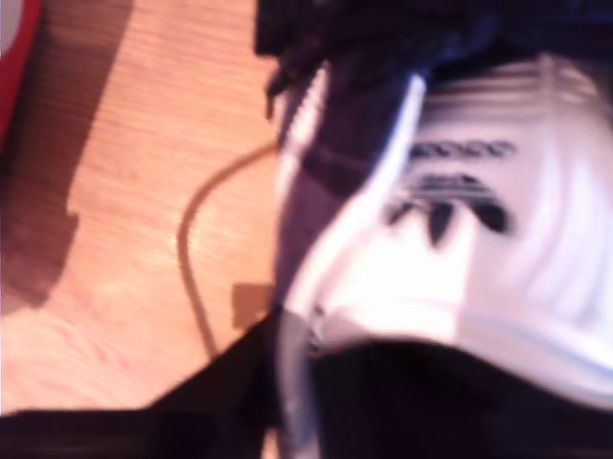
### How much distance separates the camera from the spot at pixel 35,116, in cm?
16.3

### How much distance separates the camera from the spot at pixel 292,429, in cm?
9.3

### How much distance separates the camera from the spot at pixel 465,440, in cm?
6.3

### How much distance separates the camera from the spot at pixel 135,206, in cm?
16.4

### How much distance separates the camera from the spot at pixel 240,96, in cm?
15.4

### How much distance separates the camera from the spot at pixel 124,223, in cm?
16.6

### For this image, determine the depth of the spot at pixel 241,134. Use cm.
15.6

